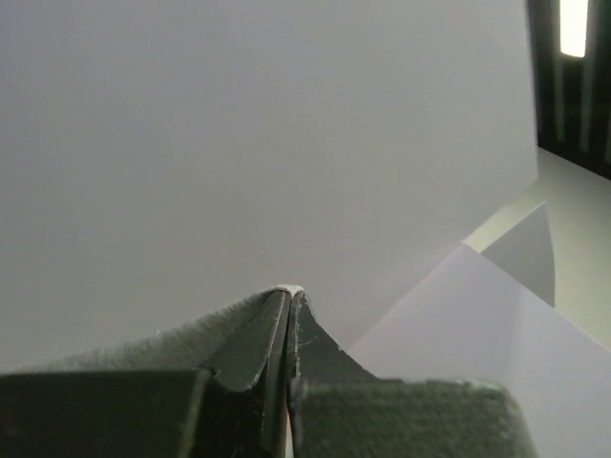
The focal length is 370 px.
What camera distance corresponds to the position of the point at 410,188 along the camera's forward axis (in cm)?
75.8

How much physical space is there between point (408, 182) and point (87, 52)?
565mm

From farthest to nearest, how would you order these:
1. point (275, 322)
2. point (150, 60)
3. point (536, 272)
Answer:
1. point (536, 272)
2. point (150, 60)
3. point (275, 322)

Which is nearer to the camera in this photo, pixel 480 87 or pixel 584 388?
pixel 480 87

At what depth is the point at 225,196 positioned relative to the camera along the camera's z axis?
0.587 meters

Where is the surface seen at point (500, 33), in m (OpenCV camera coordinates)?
(0.335, -0.352, 0.653)

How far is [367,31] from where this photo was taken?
542 mm

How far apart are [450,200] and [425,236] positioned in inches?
3.83

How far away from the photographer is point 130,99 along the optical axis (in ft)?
1.480

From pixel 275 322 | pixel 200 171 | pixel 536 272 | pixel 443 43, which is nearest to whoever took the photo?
pixel 275 322

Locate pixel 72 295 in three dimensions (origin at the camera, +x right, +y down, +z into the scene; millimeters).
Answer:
(-360, 95, 554)

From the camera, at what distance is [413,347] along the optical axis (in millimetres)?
995

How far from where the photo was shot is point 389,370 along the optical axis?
0.997 metres

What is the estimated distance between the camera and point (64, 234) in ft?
1.640

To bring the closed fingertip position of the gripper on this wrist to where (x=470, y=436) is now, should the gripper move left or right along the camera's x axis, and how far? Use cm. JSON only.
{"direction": "right", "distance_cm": 2.1}

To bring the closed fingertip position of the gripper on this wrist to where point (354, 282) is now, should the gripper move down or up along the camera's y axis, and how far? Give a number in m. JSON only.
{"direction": "down", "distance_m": 0.090}

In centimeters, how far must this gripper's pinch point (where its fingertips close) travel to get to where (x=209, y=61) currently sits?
42.2

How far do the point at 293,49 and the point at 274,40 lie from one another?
3.1 centimetres

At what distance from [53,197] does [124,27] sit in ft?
0.749

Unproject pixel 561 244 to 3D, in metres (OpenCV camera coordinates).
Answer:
(1.445, 0.073, 2.127)

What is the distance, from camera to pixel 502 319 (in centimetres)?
91.9

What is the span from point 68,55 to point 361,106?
1.317 feet

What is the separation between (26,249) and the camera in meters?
0.486

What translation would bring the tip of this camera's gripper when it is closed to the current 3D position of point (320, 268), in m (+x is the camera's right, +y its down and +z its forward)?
(0.026, 0.050, 0.614)

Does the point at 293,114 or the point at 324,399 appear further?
the point at 293,114

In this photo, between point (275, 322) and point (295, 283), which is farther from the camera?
point (295, 283)

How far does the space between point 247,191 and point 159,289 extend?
0.725ft
